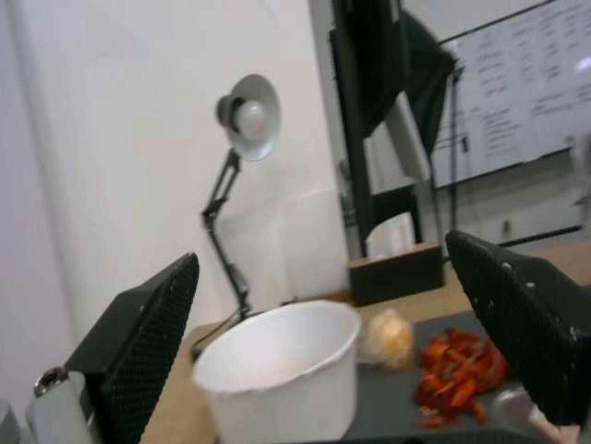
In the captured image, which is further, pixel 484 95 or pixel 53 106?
pixel 484 95

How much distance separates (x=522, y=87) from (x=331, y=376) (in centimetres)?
277.3

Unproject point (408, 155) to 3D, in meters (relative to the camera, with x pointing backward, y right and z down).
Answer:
(-1.329, 0.508, -0.234)

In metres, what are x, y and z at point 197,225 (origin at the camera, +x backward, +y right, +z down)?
(-0.875, -0.283, 0.000)

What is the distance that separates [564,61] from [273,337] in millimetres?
2889

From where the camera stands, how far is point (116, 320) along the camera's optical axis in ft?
0.273

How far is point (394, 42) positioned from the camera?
765 millimetres

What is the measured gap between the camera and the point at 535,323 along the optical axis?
74mm

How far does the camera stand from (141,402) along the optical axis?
3.21 inches

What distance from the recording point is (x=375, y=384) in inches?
16.96

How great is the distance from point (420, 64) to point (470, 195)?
164.2 centimetres

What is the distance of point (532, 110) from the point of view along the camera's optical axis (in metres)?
2.290

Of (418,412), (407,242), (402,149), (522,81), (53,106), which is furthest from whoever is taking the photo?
(522,81)

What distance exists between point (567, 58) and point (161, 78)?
2852 millimetres

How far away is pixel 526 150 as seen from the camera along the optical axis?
232.8 cm

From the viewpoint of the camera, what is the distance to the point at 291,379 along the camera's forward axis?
301 millimetres

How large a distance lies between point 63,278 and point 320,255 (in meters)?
0.811

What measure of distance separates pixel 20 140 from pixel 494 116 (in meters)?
2.836

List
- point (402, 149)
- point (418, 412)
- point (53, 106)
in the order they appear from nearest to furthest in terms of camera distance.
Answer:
point (418, 412) < point (53, 106) < point (402, 149)

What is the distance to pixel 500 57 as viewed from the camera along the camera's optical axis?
229.4cm

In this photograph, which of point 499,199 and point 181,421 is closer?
point 181,421

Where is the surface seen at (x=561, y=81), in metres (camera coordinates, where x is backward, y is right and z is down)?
(-2.237, 2.022, -0.815)

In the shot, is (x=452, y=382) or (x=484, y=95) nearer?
(x=452, y=382)
